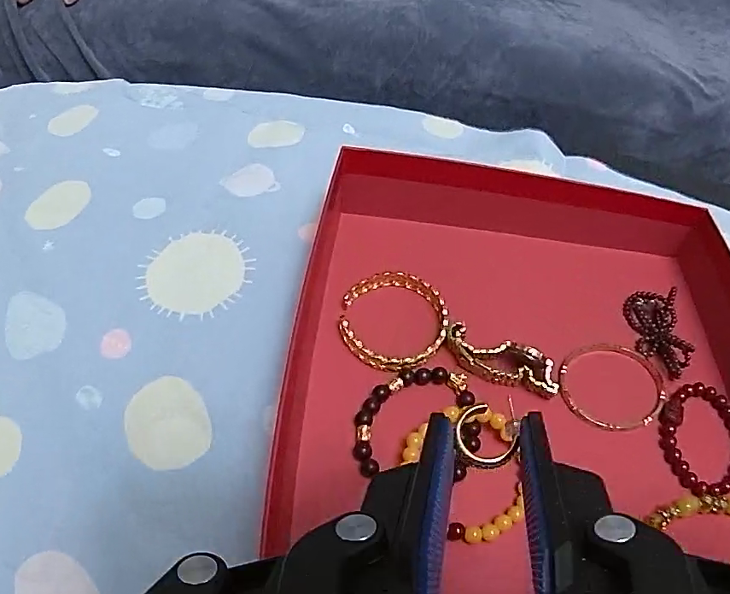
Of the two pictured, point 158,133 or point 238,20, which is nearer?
point 158,133

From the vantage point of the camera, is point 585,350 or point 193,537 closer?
point 193,537

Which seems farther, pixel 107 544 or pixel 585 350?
pixel 585 350

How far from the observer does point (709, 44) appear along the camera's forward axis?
817 mm

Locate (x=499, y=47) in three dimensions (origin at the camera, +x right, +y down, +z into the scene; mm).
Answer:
(193, -390, 734)

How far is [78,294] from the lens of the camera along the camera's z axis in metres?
0.276

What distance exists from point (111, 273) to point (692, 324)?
358 mm

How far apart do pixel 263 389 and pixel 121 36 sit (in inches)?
31.96

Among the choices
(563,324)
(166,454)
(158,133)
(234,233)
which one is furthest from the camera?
(158,133)

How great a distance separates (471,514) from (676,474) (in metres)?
0.109

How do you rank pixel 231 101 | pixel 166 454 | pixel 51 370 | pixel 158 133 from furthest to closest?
pixel 231 101
pixel 158 133
pixel 51 370
pixel 166 454

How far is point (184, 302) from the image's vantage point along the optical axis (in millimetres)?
278

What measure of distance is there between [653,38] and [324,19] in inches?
23.54

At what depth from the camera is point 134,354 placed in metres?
0.254

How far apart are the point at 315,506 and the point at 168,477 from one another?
0.221ft

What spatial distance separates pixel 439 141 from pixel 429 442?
32.8cm

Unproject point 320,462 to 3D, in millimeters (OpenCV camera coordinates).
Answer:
(-21, 71, 222)

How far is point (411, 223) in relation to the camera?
32.3cm

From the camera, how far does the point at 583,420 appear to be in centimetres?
24.0

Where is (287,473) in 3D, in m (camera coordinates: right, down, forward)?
(-0.033, 0.068, 0.198)

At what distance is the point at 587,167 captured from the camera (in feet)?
1.271

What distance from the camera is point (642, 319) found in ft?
0.915

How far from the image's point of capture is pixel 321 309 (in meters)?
0.274
